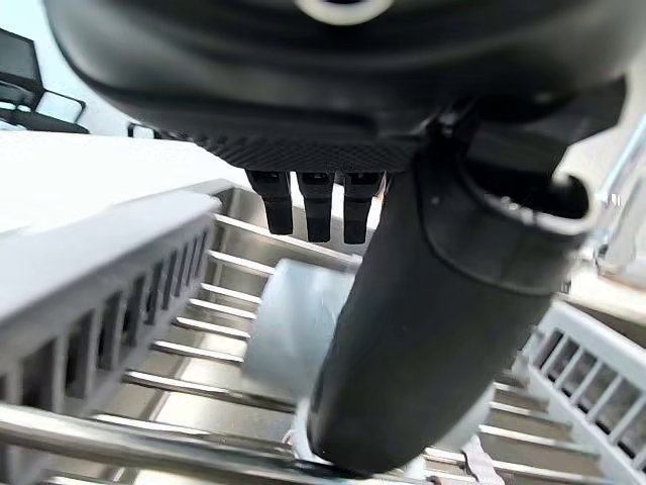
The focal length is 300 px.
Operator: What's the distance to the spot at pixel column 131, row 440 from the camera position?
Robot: About 7.0 centimetres.
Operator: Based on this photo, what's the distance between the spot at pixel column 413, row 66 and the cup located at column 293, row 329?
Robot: About 12.3 centimetres.
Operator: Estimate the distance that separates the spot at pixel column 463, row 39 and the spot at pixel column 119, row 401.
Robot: About 16.0 centimetres.
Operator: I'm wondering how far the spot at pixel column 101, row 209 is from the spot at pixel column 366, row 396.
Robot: About 12.2 centimetres.
